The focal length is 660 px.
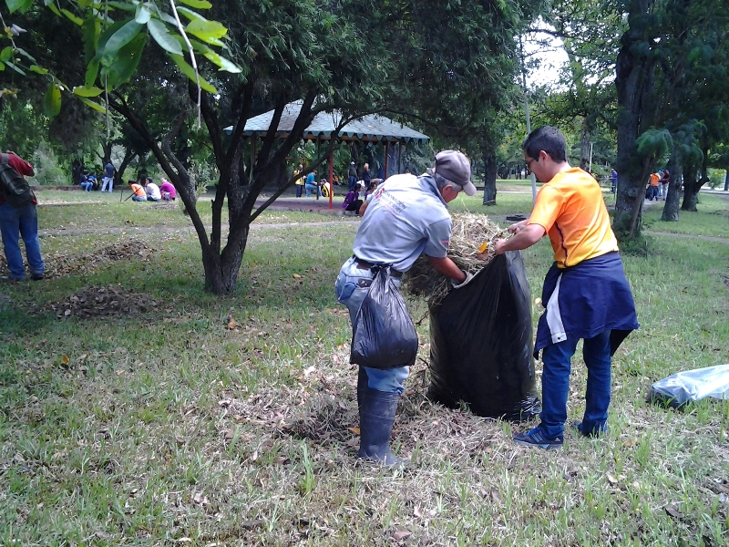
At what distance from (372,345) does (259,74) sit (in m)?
3.80

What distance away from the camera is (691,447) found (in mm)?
3873

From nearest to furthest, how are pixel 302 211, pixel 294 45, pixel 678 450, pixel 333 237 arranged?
pixel 678 450, pixel 294 45, pixel 333 237, pixel 302 211

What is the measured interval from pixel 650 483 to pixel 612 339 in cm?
89

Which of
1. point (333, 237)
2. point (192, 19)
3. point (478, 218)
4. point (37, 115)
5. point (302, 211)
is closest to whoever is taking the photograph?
point (192, 19)

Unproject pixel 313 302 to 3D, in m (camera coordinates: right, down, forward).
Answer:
(-0.59, 0.34, 7.70)

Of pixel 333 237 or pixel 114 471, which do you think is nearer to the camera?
pixel 114 471

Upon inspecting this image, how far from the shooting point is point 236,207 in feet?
27.0

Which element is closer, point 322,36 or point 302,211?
point 322,36

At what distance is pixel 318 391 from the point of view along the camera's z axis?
470cm

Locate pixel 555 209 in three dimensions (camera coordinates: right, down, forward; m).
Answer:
(1.05, -0.35, 3.60)

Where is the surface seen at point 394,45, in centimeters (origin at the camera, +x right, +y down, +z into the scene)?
(34, -262, 755)

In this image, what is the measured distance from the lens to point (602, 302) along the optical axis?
3643mm

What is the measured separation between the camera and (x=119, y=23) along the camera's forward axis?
5.81 ft

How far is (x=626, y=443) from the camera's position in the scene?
12.7 ft

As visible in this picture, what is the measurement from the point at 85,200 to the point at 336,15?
2113cm

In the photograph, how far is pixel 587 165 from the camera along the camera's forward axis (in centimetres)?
2044

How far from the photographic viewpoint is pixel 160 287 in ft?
27.4

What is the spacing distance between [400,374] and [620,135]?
10.6m

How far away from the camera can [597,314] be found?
3627mm

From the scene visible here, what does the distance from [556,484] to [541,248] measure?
9.67m

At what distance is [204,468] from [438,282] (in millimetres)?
1821

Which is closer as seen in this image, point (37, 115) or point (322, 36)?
point (322, 36)
